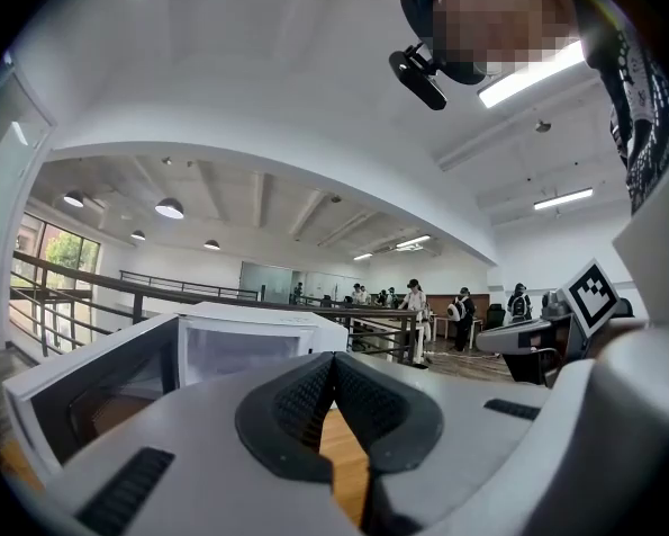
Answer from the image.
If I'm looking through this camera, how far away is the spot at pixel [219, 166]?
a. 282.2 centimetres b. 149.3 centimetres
a
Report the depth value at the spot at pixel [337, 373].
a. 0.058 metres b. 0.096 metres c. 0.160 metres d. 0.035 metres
b
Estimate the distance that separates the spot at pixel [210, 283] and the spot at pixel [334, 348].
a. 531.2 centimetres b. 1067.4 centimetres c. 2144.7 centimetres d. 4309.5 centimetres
a
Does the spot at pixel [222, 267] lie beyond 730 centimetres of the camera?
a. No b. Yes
a
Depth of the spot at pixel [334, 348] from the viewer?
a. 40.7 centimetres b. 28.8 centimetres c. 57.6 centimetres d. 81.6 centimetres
a
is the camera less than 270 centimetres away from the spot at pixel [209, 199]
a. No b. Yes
a
